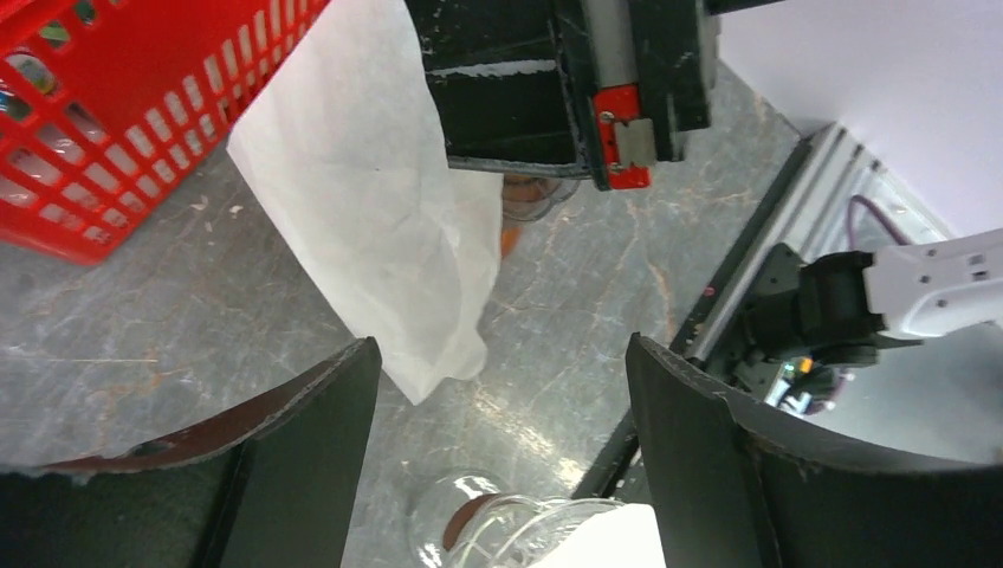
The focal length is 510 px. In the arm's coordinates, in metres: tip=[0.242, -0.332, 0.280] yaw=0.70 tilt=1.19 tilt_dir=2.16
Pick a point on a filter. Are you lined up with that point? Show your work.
Filter: pixel (368, 201)
Going straight down, the gripper lands at: (411, 405)
Offset right in the picture ≈ -0.041 m
Offset up in the picture ≈ 0.041 m
Picture right, in the arm's axes = (cos(yaw), sin(yaw)) = (cos(0.70), sin(0.70)) = (0.765, 0.644)
Picture up, in the arm's axes = (-sin(yaw), cos(yaw)) = (-0.644, 0.765)
Move = offset right × picture right + offset up × picture up = -0.041 × (0.765, 0.644) + 0.041 × (-0.644, 0.765) = (-0.058, 0.005) m
New position = tip + move = (0.242, -0.332) + (-0.058, 0.005) = (0.184, -0.327) m
Distance to move = √((-0.058)² + 0.005²) = 0.058 m
Lined up (within 0.02 m)? 0.058 ≥ 0.02, so no
